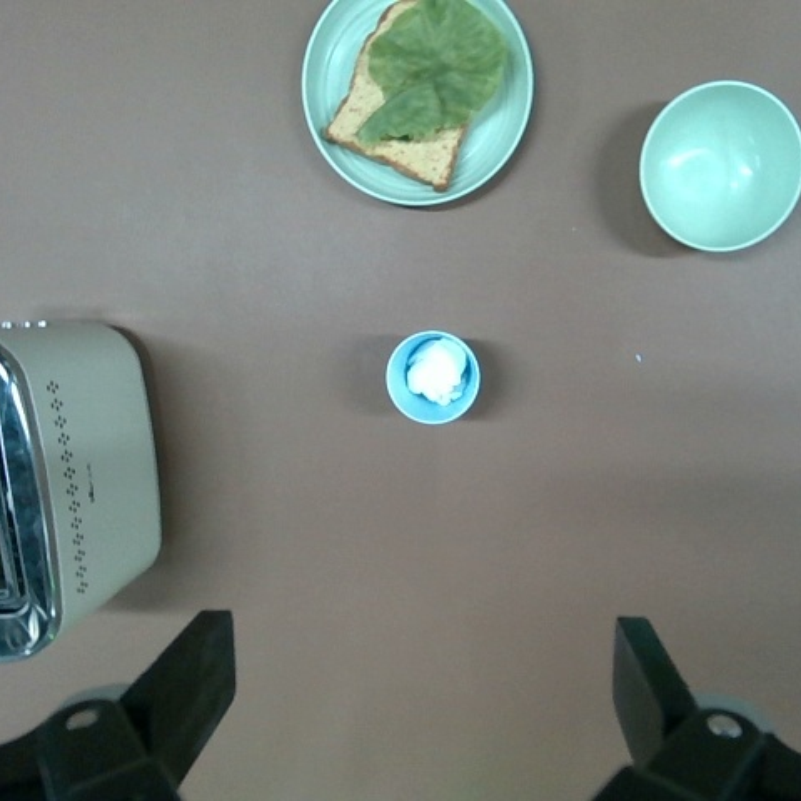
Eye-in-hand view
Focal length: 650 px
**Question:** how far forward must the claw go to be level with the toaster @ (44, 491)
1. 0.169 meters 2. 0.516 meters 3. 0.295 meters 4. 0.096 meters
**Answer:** 3. 0.295 meters

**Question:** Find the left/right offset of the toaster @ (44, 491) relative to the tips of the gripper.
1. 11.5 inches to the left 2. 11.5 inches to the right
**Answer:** 1. 11.5 inches to the left

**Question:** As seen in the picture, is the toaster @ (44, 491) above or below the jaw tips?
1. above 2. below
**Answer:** 1. above

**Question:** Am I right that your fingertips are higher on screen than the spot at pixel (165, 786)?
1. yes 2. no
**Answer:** 1. yes

